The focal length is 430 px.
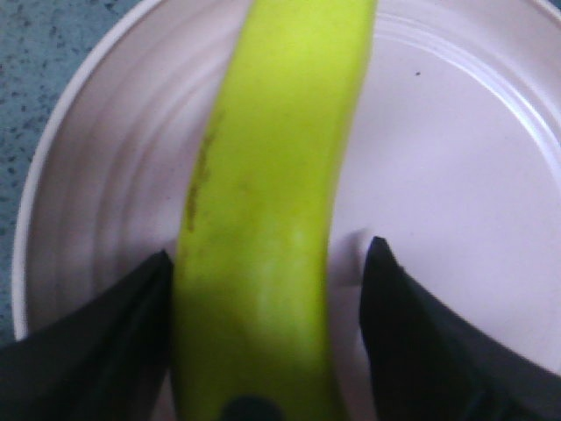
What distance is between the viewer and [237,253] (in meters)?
0.096

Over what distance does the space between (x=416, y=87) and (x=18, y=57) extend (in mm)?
132

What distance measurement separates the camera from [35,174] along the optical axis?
10.9 centimetres

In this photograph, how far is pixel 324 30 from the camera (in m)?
0.112

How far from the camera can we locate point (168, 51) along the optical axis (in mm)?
130

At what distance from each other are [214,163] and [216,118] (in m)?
0.014

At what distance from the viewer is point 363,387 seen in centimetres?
13.2

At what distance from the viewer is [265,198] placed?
0.099m

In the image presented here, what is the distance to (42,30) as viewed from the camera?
0.141 m

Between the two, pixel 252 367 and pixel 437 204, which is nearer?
pixel 252 367

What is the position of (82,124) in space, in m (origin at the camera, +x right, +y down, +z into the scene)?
(-0.054, -0.018, 0.117)

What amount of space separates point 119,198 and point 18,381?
6.9cm

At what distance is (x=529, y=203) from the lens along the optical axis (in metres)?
0.150

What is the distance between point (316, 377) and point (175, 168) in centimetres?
7.2

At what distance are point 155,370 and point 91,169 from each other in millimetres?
57

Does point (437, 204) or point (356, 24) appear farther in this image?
point (437, 204)

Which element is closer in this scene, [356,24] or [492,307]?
[356,24]

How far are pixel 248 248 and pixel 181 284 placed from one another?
19 millimetres

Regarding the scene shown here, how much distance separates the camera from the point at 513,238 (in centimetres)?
14.7

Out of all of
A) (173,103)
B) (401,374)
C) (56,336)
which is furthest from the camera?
(173,103)

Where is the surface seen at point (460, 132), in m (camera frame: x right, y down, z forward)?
(0.063, -0.020, 0.152)

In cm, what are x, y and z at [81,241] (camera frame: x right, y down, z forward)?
(-5.4, 1.4, 11.8)

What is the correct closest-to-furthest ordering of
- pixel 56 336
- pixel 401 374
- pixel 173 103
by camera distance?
pixel 56 336, pixel 401 374, pixel 173 103
